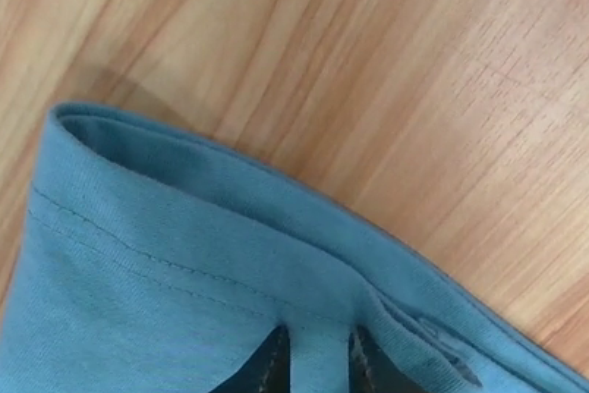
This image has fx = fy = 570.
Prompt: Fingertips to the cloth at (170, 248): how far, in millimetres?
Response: 46 millimetres away.

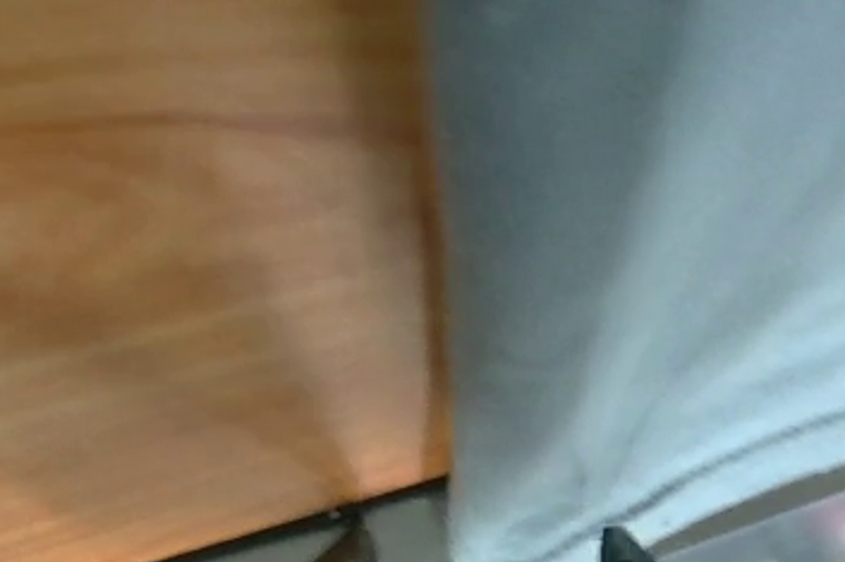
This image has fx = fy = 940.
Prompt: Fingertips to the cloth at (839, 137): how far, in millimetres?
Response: 86 millimetres away.

